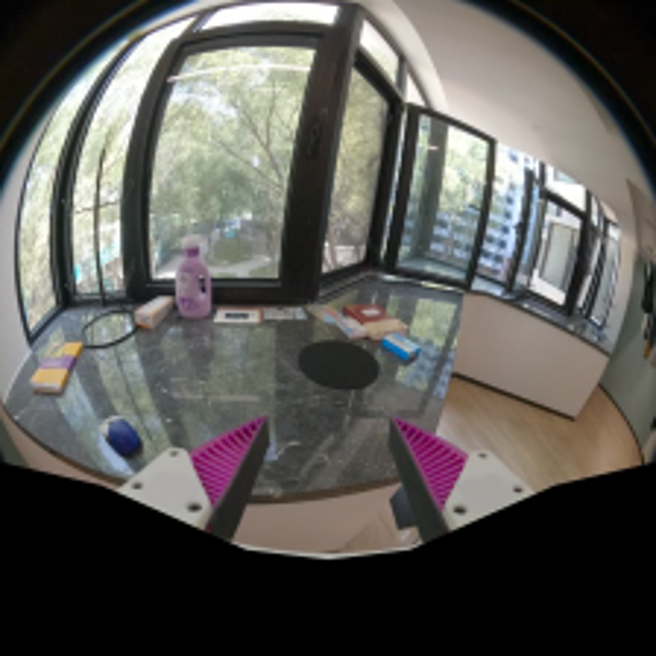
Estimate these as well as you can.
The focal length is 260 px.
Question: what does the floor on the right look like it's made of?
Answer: it looks like wood, or something made to look like it.

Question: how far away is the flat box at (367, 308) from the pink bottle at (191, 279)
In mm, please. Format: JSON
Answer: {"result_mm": 633}

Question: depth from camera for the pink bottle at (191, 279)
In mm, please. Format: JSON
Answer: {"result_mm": 720}

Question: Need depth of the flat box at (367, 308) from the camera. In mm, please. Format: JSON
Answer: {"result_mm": 962}

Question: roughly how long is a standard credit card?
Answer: about 8.5 cm

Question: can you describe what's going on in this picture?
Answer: a gripper with two magenta ribbed fingers is reaching toward a dark, shiny countertop by some big windows. a purple-pink bottle, several small boxes, a blue rounded object and a black round mat are spread out on it. outside there are green trees and some buildings.

